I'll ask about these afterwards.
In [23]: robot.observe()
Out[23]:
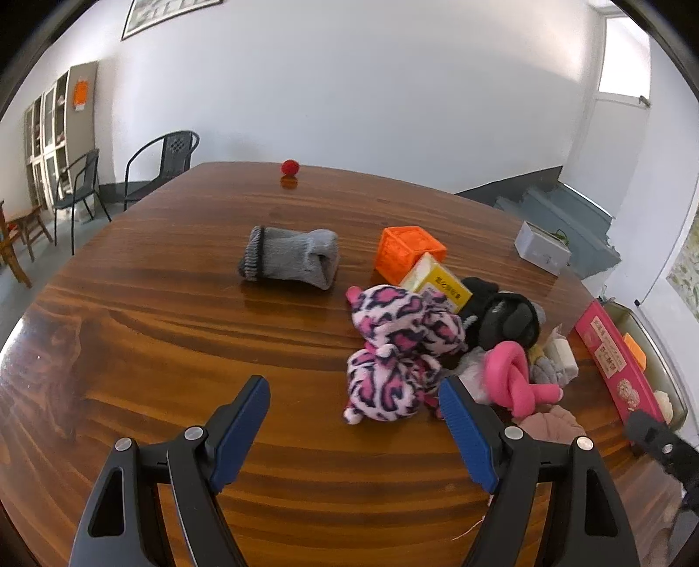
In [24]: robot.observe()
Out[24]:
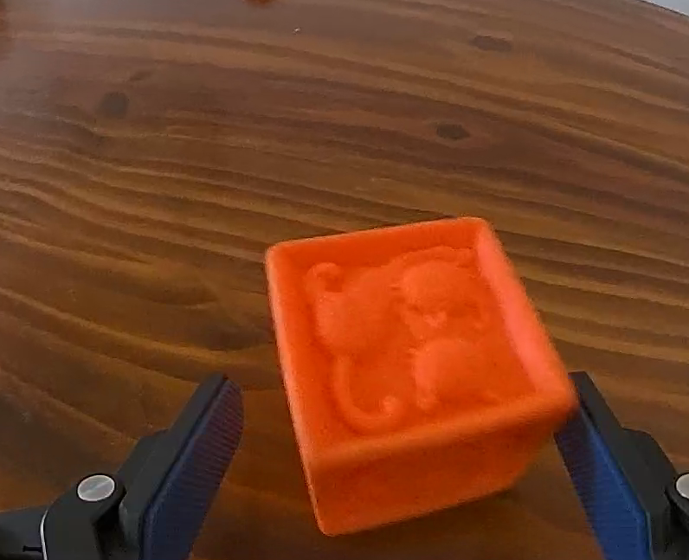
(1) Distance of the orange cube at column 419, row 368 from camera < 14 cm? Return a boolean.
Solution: true
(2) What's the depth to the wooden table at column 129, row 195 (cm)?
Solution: 20.4 cm
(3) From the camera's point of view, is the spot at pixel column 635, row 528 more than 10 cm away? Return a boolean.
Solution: false
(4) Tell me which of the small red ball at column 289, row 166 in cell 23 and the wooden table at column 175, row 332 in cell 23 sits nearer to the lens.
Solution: the wooden table
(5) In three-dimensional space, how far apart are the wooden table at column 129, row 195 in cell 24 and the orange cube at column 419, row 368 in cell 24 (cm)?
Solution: 15.5 cm
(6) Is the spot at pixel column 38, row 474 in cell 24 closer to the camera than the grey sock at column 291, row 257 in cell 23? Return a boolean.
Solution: true
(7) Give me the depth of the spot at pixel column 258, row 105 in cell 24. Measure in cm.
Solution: 24.6 cm
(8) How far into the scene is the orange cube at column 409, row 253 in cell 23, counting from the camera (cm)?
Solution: 26.0 cm
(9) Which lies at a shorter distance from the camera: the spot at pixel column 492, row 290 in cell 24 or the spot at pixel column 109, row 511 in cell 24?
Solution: the spot at pixel column 109, row 511 in cell 24
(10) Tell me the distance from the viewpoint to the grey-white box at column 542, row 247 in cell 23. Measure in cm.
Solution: 41.8 cm
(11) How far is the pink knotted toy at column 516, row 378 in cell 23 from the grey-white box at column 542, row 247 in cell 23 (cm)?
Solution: 39.8 cm
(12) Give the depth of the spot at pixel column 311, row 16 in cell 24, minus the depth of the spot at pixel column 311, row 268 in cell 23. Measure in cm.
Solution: 8.1 cm
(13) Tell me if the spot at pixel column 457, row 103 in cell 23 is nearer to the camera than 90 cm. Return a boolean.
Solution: false
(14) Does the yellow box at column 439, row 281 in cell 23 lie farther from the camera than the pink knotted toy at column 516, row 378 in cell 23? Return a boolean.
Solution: true
